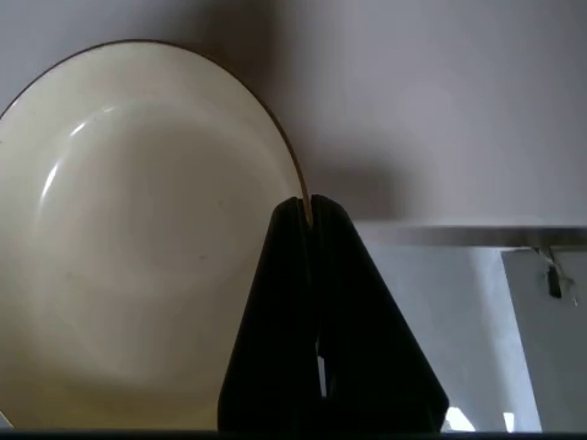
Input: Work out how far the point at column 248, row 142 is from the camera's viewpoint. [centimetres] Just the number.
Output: 15.5
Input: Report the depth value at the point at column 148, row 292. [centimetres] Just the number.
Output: 16.9
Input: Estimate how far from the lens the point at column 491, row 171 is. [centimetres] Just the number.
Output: 17.5
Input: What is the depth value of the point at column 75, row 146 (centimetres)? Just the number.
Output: 17.1
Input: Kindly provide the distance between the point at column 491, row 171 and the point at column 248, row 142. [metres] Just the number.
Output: 0.104
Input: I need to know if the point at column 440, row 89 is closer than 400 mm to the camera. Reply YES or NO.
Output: YES
